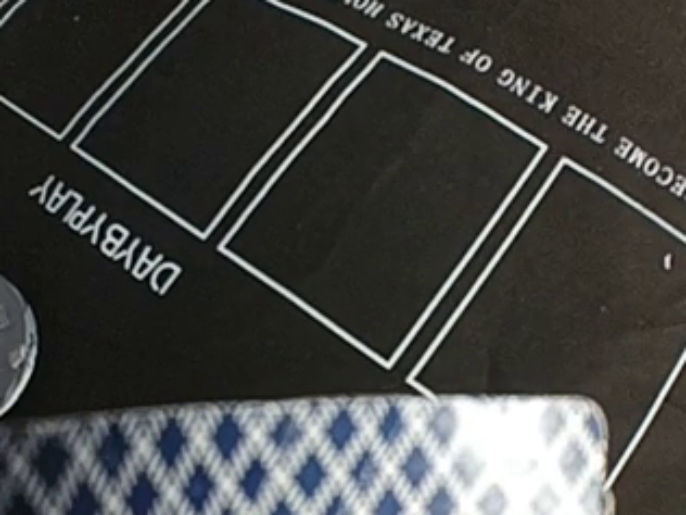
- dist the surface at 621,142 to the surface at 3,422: 23.7 cm
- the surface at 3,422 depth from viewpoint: 22.9 cm
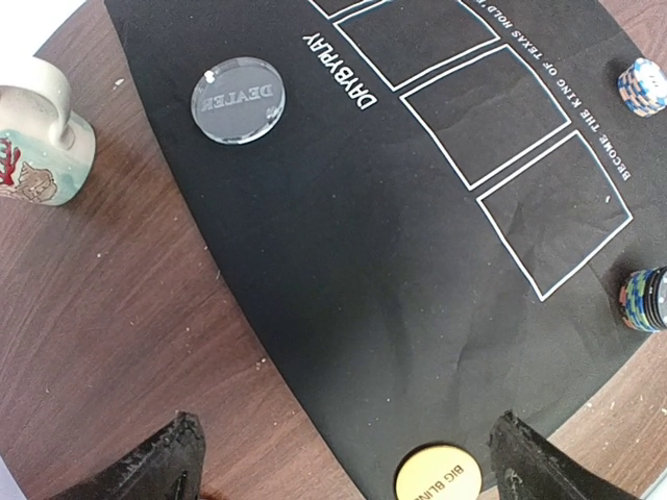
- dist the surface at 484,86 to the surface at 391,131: 7.2 cm
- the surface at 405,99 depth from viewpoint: 19.7 cm
